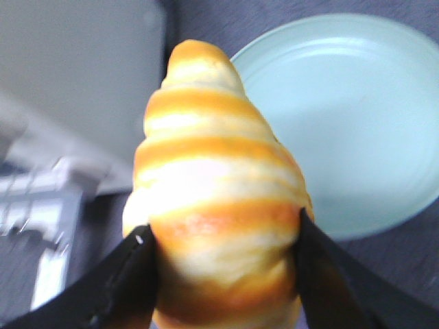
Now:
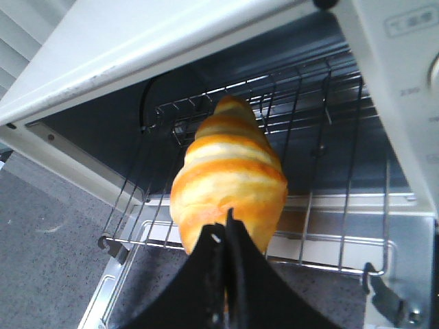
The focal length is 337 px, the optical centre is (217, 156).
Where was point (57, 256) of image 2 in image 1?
out of view
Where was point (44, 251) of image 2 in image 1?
out of view
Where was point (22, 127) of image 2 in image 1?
out of view
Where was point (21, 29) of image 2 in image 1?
out of view
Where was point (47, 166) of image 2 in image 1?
out of view
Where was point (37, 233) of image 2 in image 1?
out of view
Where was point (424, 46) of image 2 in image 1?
out of view
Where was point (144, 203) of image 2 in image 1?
out of view
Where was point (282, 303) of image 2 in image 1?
on the gripper
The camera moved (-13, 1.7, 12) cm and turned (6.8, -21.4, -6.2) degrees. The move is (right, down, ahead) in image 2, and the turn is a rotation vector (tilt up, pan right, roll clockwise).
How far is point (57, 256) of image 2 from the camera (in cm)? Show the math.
Same point in image 1: out of view, so can't triangulate
Depth by eye ~ 48.6 cm
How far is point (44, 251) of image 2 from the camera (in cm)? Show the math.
Same point in image 1: out of view, so can't triangulate
Depth by eye ~ 51.8 cm
